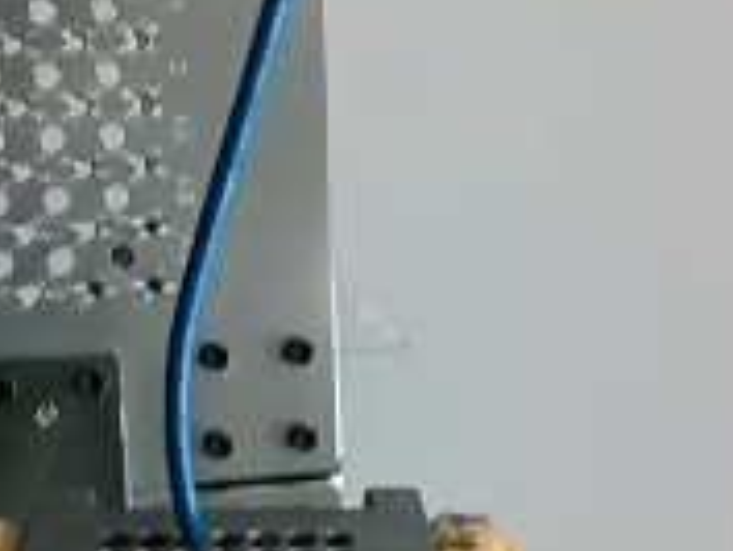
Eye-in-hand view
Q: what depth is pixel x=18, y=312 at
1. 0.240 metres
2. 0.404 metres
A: 2.
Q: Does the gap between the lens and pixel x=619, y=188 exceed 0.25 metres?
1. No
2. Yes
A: 2.
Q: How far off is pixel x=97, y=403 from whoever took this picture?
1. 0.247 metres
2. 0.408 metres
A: 2.
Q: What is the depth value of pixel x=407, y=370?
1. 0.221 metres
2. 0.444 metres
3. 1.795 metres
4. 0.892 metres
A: 2.
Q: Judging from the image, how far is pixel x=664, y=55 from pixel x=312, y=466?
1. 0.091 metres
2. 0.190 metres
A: 2.
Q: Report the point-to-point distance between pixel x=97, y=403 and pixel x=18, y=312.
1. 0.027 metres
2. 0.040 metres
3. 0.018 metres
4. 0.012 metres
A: 2.
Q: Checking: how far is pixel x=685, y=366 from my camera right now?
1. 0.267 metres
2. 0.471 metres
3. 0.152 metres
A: 2.
